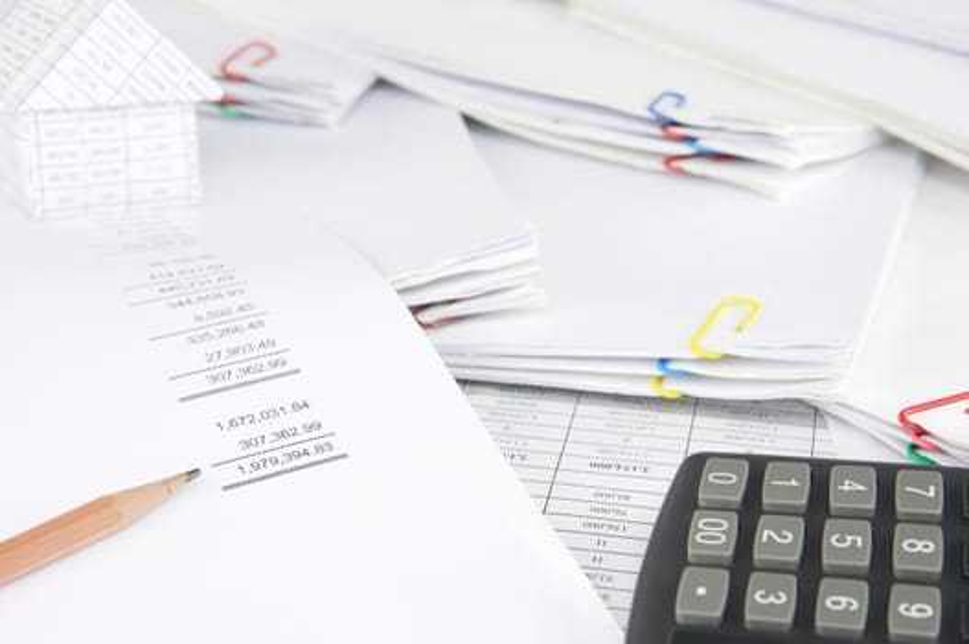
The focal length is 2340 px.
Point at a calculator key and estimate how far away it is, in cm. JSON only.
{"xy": [771, 602], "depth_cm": 43.3}
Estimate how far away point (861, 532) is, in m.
0.449
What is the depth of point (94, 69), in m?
0.570
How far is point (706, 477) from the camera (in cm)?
46.9
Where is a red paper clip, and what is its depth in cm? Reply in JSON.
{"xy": [681, 170], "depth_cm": 61.7}
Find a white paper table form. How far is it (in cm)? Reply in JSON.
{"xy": [626, 460], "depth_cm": 50.8}
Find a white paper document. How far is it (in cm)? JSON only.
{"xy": [686, 273], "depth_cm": 56.4}
